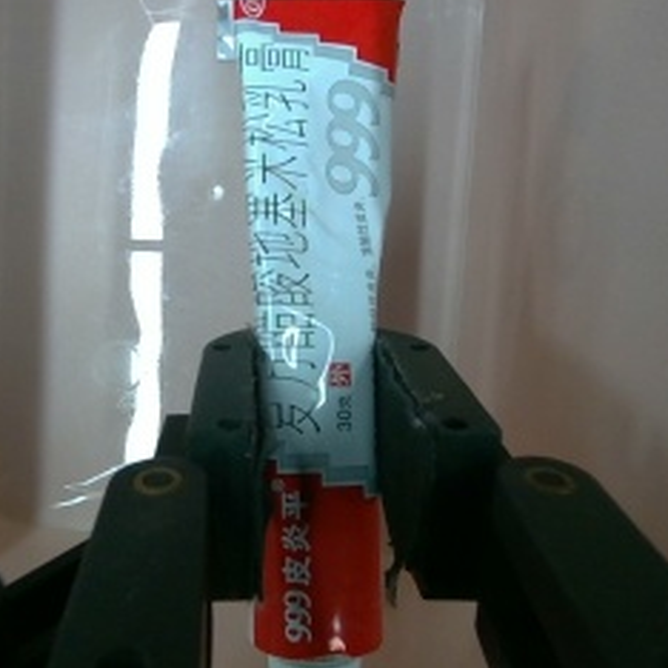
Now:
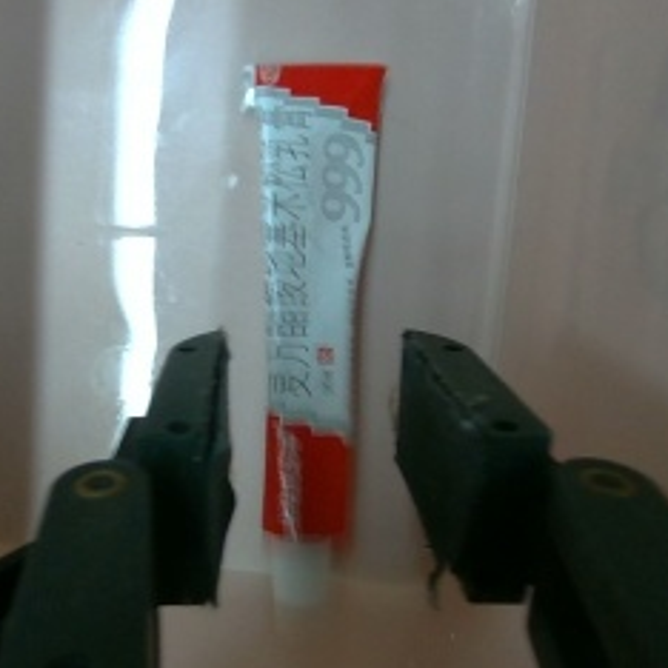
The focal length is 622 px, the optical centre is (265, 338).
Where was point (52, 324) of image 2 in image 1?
[58, 328]
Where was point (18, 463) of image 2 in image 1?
[27, 459]
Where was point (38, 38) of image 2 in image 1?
[44, 66]
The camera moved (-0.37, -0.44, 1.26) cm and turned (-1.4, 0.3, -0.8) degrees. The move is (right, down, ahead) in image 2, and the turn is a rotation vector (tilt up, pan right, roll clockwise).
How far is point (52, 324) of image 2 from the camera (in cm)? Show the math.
Match in image 1: (58, 328)
Lens distortion: small
Corrected for the turn = (58, 328) rotated by (1.4, -0.3, 0.8) degrees = (54, 310)
Disparity in y = 310 − 324 = -14 px
Pixels from centre = 310 − 338 = -28 px
Depth = (focal length × move down − pixels from centre × move ahead) / disparity = (622 × (-0.44) − (-28) × 1.26) / (-14) = (-273.68 − (-35.28)) / (-14) = -238.4 / (-14) = 17.0 cm
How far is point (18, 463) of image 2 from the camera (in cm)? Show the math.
Match in image 1: (27, 459)
Lens distortion: small
Corrected for the turn = (27, 459) rotated by (1.4, -0.3, 0.8) degrees = (23, 440)
Disparity in y = 440 − 463 = -23 px
Pixels from centre = 440 − 338 = 102 px
Depth = (focal length × move down − pixels from centre × move ahead) / disparity = (622 × (-0.44) − 102 × 1.26) / (-23) = (-273.68 − 128.52) / (-23) = -402.2 / (-23) = 17.5 cm
